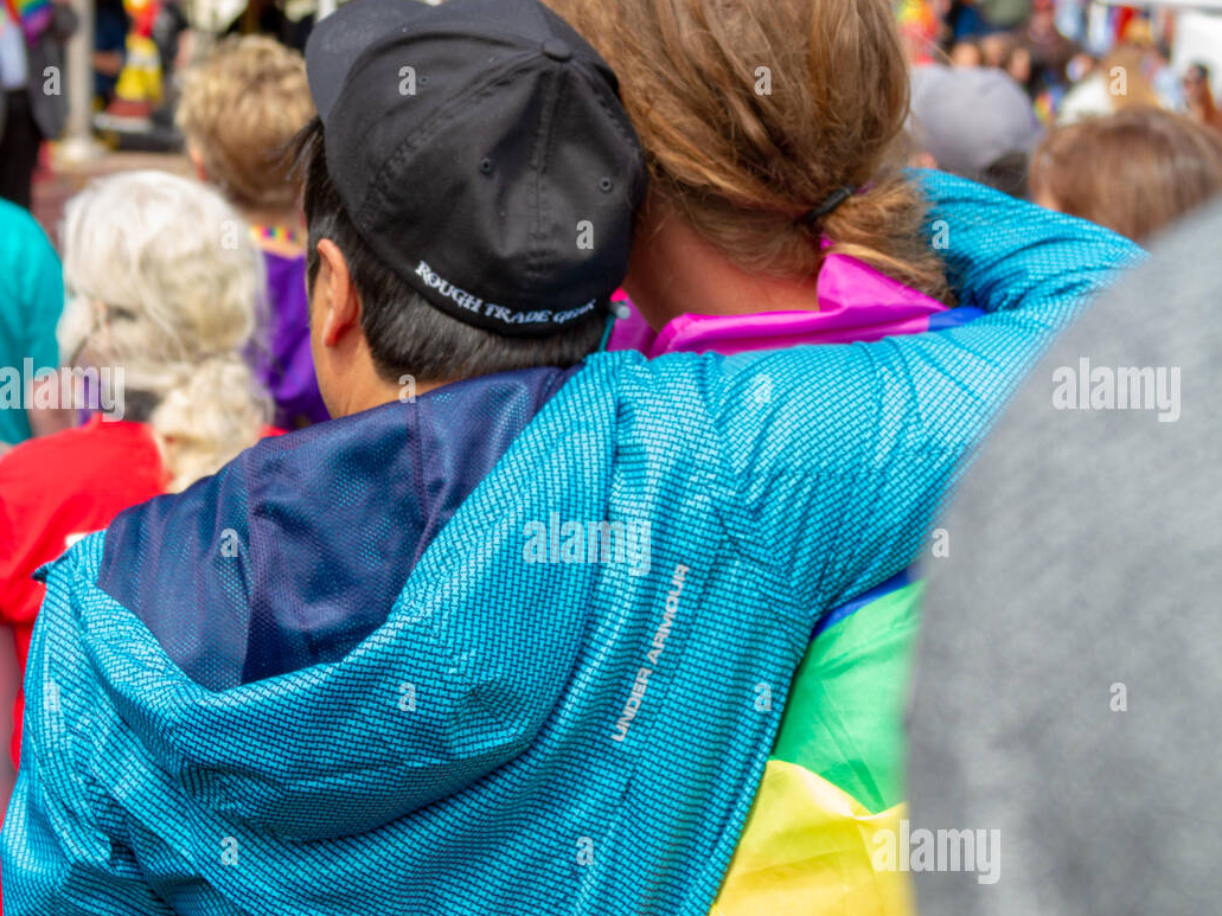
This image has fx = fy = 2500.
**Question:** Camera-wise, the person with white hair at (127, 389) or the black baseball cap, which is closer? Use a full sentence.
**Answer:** The nearer to the camera, of the person with white hair at (127, 389) and the black baseball cap, is the black baseball cap.

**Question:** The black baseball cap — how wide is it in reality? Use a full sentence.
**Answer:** Side to side, the width of the black baseball cap is about 20 centimetres.

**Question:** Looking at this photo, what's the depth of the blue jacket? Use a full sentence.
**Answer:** Judging by eye, the blue jacket is 119 centimetres from the camera.

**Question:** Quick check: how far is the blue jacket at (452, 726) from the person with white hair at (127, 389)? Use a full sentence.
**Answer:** The real-world distance between the blue jacket at (452, 726) and the person with white hair at (127, 389) is approximately 98 centimetres.

